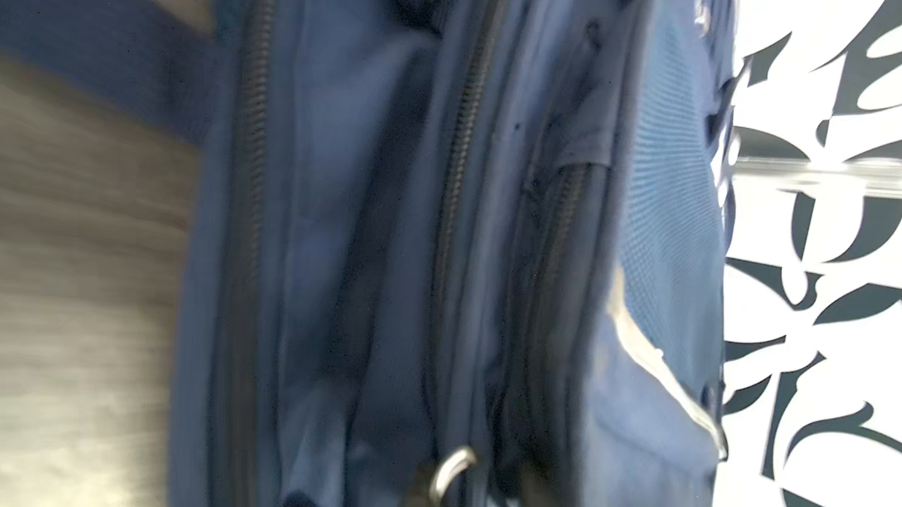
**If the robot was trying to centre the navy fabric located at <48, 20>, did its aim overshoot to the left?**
no

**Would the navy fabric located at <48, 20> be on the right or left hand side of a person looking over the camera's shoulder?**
left

